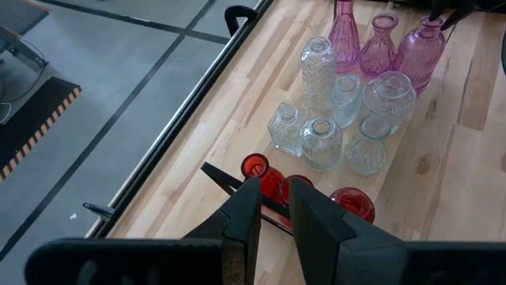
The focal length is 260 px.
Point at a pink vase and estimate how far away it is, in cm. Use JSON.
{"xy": [422, 43], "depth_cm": 37.2}
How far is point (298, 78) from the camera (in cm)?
58.0
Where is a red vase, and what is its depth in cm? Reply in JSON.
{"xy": [349, 196], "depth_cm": 26.6}
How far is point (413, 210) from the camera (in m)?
0.401
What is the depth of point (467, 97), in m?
0.467
